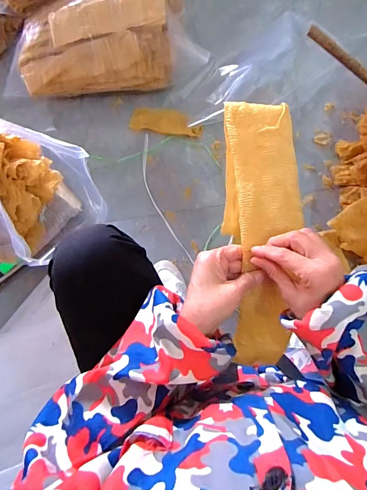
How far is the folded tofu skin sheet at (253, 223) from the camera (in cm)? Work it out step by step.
Edges: (262, 104), (262, 365)
Actual span ≈ 31.6 cm
Apparent span = 365 - 104 = 261 px
Focal length ≈ 320 px
Depth = focal length × actual span / apparent span = 320 × 31.6 / 261 = 38.7 cm
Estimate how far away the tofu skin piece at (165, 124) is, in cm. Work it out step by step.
Edges: (130, 118), (201, 128)
Actual span ≈ 19.7 cm
Apparent span = √((201 - 130)² + (128 - 118)²) = 72 px
Depth = focal length × actual span / apparent span = 320 × 19.7 / 72 = 87.6 cm
